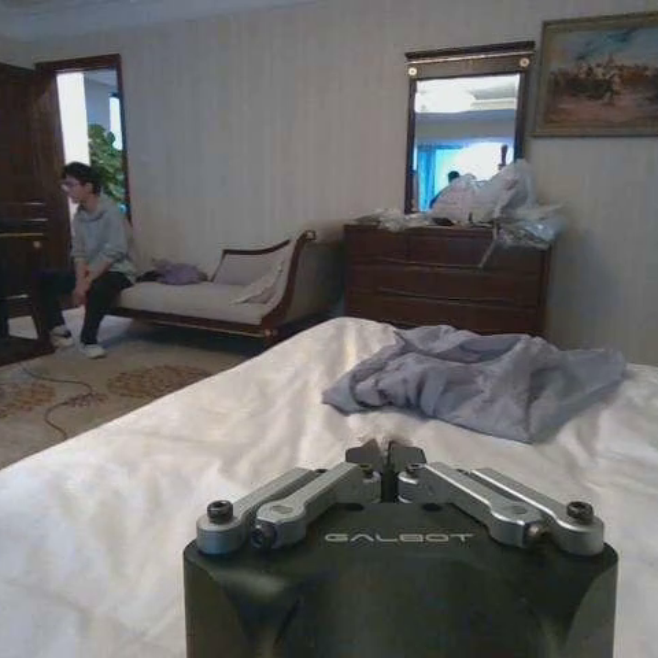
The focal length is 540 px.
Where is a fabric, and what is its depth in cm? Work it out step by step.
Location: (507, 384)
Endpoints: (363, 361), (595, 400)
Apparent size = sqrt((595 - 363)^2 + (400 - 361)^2) = 235 px
Physical size: about 47.1 cm
Distance = focal length * physical size / apparent size = 540 * 47.1 / 235 = 108.2 cm
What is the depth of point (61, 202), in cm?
460.6
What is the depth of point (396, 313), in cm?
314.0
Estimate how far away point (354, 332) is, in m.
1.54
